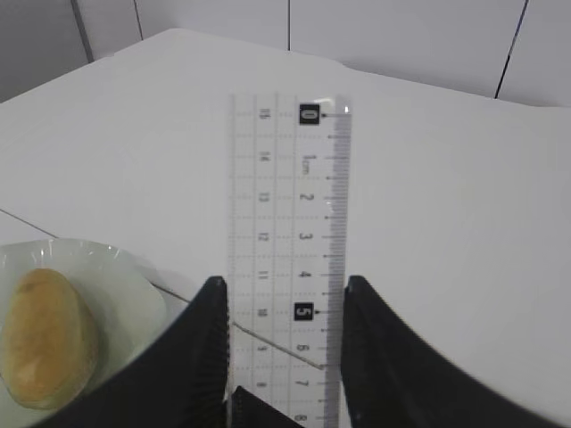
Determine whether the spot at pixel (391, 134) is positioned farther from the camera than the spot at pixel (133, 321). Return a boolean.
Answer:
true
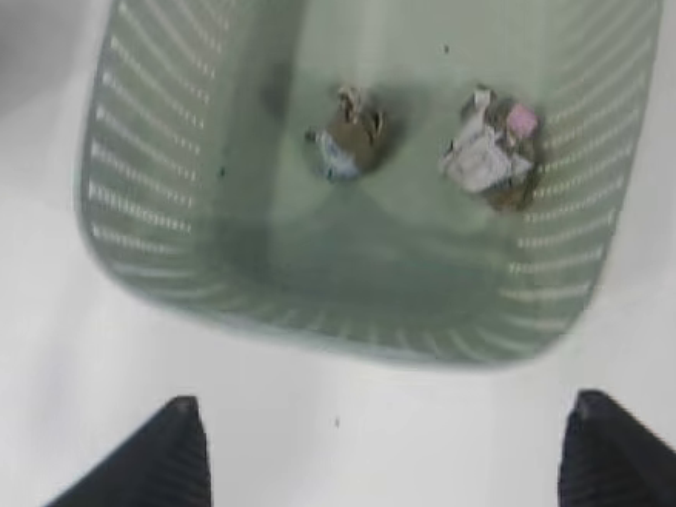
Determine whether the spot at pixel (133, 88) is positioned farther from the camera than the spot at pixel (490, 187). Return a boolean.
Answer:
false
